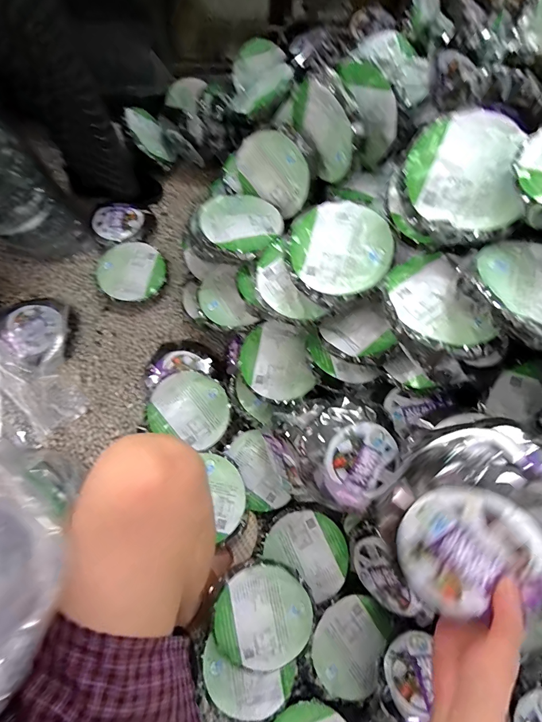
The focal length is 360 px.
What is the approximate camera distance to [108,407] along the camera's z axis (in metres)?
0.779

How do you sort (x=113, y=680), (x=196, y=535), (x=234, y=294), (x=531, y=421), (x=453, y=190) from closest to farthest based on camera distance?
(x=113, y=680), (x=196, y=535), (x=453, y=190), (x=531, y=421), (x=234, y=294)

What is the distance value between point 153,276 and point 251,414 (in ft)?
1.324

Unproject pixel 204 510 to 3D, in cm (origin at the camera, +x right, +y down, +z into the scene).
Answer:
(-7.0, 15.7, 37.7)

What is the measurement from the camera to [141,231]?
90.3 cm

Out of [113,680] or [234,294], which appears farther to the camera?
[234,294]

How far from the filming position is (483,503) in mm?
307

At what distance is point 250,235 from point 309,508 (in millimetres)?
520

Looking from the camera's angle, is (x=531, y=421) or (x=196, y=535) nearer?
(x=196, y=535)

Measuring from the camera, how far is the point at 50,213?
82.0 cm

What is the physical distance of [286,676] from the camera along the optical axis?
58.4 centimetres

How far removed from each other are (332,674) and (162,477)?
1.682 feet

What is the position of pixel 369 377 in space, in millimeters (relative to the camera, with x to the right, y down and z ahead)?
(169, 28, 617)

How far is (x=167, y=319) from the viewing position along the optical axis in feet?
2.819

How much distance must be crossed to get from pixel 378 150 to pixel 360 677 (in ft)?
2.921

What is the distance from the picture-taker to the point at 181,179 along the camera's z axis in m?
1.026

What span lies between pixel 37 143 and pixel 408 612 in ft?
4.330

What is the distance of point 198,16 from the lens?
119.1 cm

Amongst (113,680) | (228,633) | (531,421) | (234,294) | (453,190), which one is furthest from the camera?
(234,294)

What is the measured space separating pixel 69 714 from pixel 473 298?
535 mm

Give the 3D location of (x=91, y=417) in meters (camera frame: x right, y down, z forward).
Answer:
(-0.385, 0.121, 0.771)

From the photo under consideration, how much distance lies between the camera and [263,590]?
1.893ft
